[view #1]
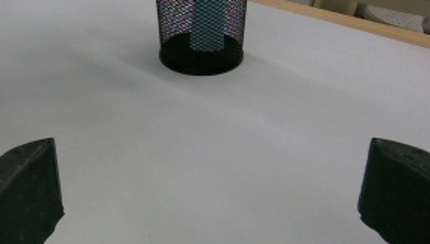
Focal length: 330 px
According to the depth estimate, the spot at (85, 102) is 10.2in from the camera.
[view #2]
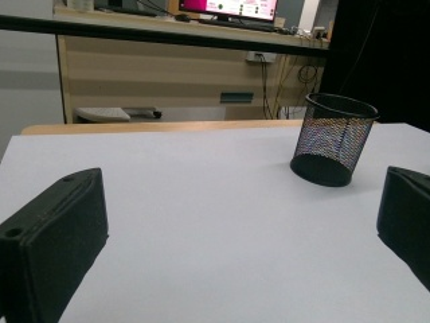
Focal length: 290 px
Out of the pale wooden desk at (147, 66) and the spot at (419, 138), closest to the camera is the spot at (419, 138).
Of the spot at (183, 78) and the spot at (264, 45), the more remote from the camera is the spot at (183, 78).
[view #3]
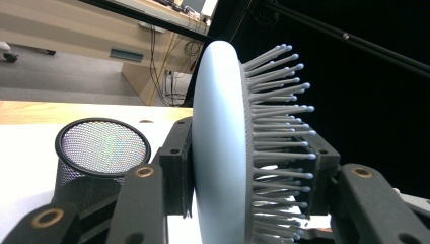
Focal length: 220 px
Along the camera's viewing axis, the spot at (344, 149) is 43.4in out.
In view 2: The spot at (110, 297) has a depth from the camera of 7.6in.
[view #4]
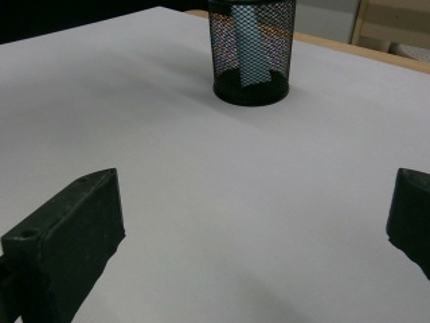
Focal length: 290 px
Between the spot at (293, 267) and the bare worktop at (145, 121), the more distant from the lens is the bare worktop at (145, 121).
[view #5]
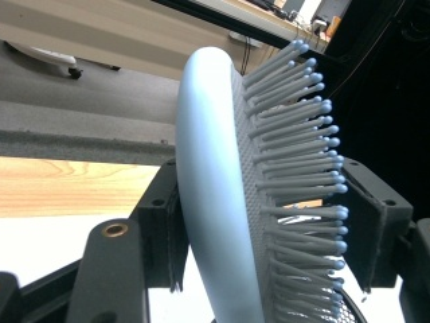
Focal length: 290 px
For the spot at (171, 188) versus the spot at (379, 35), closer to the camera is the spot at (171, 188).
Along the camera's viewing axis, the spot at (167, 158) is 56.6in out.
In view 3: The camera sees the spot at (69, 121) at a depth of 15.3in.
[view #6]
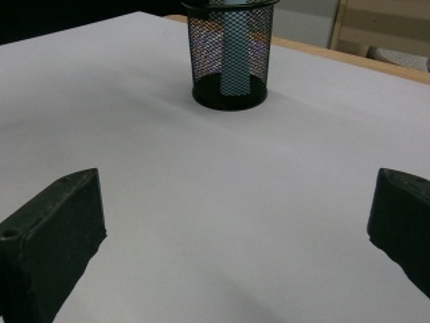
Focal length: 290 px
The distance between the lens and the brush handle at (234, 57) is 10.4in.
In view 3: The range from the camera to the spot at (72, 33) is 46.5in.
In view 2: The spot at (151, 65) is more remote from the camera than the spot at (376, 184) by 40.3in.
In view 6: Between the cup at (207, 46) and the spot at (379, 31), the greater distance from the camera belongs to the spot at (379, 31).
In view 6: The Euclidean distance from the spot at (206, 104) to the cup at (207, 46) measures 2.3in.
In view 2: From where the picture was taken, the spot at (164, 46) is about 55.0in away.
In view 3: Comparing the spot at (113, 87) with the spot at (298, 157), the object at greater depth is the spot at (113, 87).
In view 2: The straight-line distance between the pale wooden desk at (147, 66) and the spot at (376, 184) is 49.6in.
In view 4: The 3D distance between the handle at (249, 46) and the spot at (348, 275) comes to 7.8in.
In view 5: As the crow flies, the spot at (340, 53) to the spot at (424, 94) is 15.0in.
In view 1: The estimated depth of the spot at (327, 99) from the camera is 11.0in.
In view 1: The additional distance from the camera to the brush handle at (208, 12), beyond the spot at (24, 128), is 1.5in.
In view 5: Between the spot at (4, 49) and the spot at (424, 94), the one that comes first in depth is the spot at (424, 94).
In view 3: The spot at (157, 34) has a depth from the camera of 56.7in.
